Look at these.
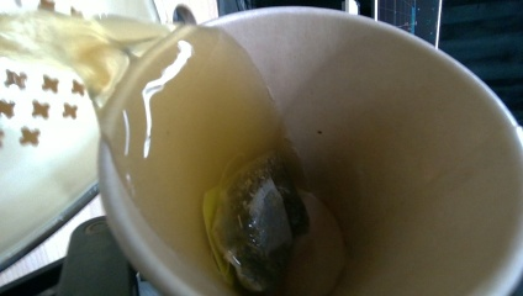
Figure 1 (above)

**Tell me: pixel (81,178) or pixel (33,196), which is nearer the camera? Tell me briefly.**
Looks like pixel (33,196).

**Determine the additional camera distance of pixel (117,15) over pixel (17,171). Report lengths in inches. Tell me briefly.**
2.4 inches farther.

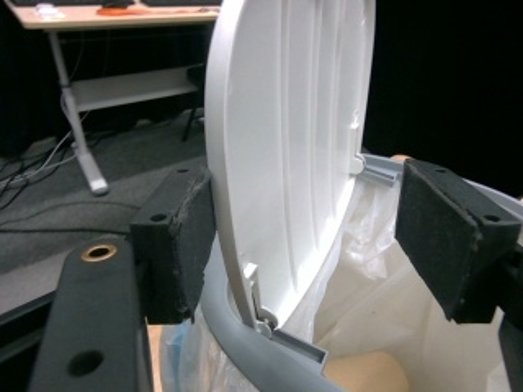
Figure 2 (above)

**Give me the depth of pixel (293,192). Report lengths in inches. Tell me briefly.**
Close to 6.4 inches.

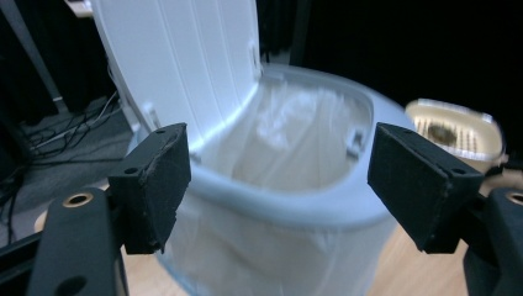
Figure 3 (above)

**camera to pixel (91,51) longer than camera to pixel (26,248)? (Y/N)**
Y

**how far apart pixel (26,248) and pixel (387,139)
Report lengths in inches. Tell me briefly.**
Around 4.2 inches, point to point.

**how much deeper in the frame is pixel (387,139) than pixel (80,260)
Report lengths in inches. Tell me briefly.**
Something like 1.6 inches.

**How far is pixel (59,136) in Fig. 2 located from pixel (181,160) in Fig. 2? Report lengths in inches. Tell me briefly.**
roughly 26.0 inches

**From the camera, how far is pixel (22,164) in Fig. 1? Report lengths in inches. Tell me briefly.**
Maybe 7.3 inches.

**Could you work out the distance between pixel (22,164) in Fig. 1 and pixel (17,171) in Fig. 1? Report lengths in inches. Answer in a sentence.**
The distance is about 0.2 inches.

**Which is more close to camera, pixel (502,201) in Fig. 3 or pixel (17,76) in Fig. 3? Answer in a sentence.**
Pixel (502,201) in Fig. 3 sits closer.

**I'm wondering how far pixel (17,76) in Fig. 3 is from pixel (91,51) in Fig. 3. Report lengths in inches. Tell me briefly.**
Looks like 17.5 inches.

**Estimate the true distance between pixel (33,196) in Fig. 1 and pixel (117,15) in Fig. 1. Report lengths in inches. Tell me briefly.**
6.7 inches or so.

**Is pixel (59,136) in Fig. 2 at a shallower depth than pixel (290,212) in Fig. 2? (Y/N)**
N

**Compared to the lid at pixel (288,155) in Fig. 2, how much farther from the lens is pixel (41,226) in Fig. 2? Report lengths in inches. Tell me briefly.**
Looks like 52.6 inches.

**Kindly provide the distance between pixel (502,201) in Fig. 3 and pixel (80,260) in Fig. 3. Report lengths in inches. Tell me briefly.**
Around 3.8 inches.

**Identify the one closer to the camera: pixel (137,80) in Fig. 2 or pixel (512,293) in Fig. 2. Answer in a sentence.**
Pixel (512,293) in Fig. 2 sits closer.

